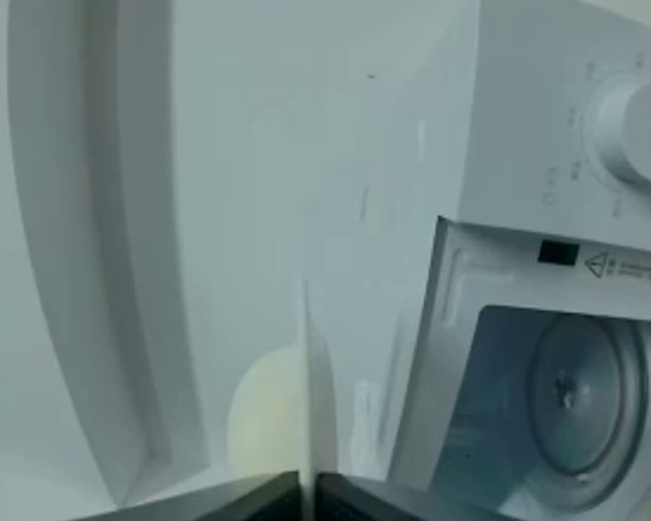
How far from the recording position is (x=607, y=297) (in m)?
0.17

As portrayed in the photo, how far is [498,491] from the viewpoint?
36.3 cm

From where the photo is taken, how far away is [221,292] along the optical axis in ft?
1.86

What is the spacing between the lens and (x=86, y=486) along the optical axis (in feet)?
1.82

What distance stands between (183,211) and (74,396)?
13.93 inches

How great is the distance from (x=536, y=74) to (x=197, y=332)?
601 mm

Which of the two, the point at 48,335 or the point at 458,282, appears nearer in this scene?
the point at 458,282

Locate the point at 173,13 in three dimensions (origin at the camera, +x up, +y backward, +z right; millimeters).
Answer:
(359, -446, -213)

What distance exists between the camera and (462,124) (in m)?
0.13

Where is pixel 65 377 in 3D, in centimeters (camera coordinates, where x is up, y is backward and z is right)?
(-17.5, -46.9, -41.1)

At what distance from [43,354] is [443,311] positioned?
578 millimetres

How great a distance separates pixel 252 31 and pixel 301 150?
0.585 feet

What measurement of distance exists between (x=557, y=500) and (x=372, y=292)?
367 mm

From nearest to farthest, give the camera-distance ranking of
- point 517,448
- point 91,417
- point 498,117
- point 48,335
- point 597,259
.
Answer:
point 498,117, point 597,259, point 517,448, point 48,335, point 91,417

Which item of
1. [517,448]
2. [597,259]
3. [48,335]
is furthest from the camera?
[48,335]

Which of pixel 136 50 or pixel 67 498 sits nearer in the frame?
pixel 136 50

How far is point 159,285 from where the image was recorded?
0.58 m

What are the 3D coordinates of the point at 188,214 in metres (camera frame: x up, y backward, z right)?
(0.074, -0.534, -0.211)

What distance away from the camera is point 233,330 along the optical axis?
1.932 ft

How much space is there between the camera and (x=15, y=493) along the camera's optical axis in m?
0.54

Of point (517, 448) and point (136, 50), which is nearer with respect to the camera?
point (517, 448)

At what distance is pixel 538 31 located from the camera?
11.1 cm

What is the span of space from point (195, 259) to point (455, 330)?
0.47 meters
